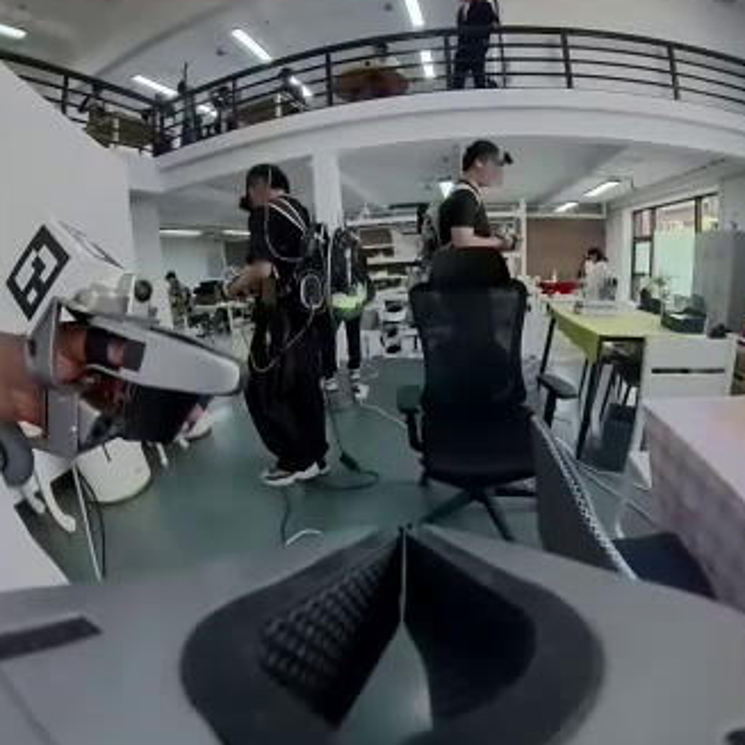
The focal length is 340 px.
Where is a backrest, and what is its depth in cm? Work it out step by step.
Position in the image: (468, 329)
Edge pixels: (424, 349), (520, 349)
Size in the image = 520 - 424 = 96 px
Actual size: about 42.1 cm
Depth = focal length * actual size / size in the image = 340 * 42.1 / 96 = 149.1 cm
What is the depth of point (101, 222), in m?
1.758
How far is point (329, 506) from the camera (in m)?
1.598
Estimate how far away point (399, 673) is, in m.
0.829
